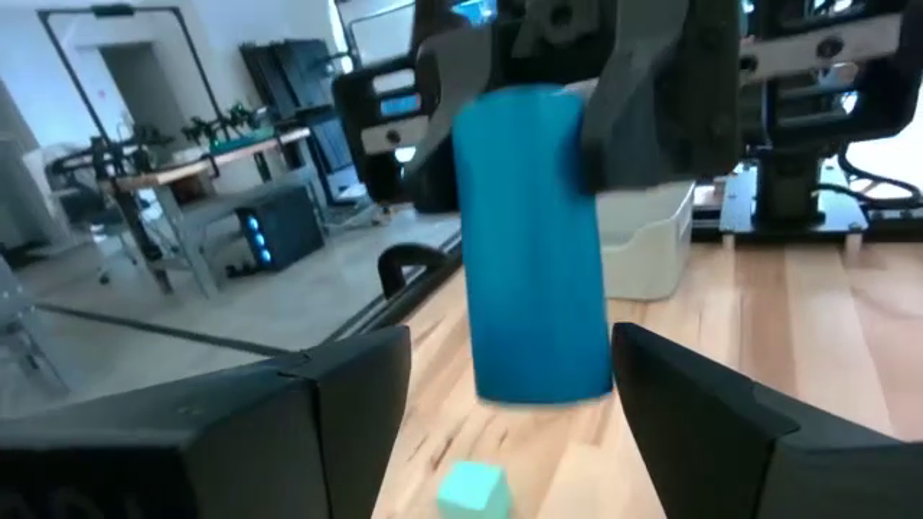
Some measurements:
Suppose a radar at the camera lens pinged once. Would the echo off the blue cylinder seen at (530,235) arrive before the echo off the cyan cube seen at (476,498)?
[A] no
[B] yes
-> [B] yes
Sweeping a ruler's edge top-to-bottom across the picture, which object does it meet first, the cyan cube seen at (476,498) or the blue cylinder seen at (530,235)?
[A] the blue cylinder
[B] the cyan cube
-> [A] the blue cylinder
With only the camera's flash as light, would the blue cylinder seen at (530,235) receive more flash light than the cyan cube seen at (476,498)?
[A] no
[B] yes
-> [B] yes
